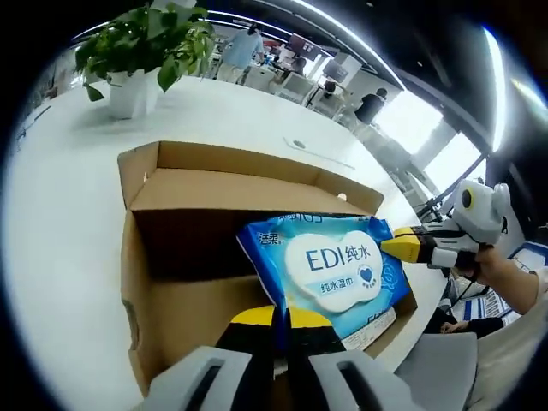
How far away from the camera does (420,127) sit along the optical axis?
3.05m

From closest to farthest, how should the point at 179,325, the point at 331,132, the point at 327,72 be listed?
the point at 179,325, the point at 331,132, the point at 327,72

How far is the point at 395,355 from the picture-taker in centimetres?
21.2

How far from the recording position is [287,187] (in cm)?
26.3

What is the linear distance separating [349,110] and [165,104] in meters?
3.58

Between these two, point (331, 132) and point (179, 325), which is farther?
point (331, 132)

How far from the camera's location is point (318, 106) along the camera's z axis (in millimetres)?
2675

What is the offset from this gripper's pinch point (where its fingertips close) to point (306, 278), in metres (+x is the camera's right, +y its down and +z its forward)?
(0.021, -0.008, 0.009)

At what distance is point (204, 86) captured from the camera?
0.52 m

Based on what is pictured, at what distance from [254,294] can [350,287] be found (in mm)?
105

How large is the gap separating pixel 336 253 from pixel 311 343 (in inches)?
3.95

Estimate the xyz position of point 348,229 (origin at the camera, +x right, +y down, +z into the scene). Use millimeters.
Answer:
(68, 6, 178)

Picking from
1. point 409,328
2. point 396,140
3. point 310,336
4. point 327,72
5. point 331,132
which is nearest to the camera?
point 310,336

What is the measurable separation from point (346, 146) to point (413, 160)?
4051 mm

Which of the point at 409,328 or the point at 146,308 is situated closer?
the point at 146,308

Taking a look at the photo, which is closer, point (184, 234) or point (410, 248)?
point (184, 234)

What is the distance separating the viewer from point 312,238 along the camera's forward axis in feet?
0.51

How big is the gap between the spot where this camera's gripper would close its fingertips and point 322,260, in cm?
4.6

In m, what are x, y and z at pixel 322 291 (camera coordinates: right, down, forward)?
(0.031, 0.053, 0.130)

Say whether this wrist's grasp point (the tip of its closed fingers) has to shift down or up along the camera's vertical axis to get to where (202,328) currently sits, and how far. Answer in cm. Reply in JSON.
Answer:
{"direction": "down", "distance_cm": 5.1}

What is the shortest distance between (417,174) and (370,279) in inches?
176.98

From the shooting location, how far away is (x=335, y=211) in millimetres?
204

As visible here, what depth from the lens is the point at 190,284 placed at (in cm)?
16.1

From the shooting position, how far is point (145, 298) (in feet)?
0.33

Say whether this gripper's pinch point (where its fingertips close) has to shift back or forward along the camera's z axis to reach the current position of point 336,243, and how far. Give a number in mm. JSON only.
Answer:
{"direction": "forward", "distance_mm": 37}

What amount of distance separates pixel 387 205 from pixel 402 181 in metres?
2.49

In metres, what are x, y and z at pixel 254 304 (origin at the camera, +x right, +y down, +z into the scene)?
(-0.030, 0.089, 0.182)
